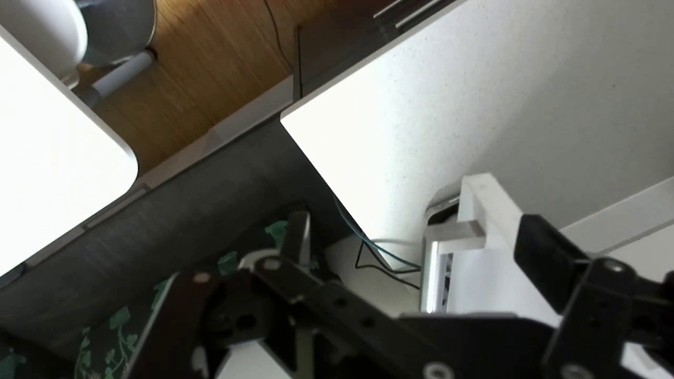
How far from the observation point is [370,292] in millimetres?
1188

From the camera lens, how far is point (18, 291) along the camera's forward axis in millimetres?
1423

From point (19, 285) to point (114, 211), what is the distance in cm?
48.8

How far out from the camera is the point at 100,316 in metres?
1.514

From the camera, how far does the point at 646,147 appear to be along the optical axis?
87.0 centimetres

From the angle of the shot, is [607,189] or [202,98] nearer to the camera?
[607,189]

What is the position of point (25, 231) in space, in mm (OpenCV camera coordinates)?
(-801, 104, 984)

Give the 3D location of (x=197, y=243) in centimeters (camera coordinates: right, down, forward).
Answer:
(-50.3, 18.6, 136.9)

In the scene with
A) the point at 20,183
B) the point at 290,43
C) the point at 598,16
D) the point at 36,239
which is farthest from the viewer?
the point at 290,43

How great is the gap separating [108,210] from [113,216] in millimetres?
162

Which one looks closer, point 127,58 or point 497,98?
point 497,98

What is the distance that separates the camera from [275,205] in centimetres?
131.2

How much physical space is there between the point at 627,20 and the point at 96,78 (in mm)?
1699

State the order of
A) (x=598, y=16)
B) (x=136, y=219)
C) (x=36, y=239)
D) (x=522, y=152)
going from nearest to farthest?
(x=598, y=16) < (x=522, y=152) < (x=36, y=239) < (x=136, y=219)

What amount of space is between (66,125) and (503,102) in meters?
0.936

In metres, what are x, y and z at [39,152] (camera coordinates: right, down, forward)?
(-0.681, -0.088, 0.875)

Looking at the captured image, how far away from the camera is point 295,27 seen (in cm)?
148.3

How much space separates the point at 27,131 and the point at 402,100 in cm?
81.4

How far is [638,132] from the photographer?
2.779ft

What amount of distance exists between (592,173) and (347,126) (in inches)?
23.38

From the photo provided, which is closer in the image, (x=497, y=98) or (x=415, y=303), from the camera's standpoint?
(x=497, y=98)

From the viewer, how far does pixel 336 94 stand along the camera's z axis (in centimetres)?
72.3

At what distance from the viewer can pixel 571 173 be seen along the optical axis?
2.919ft
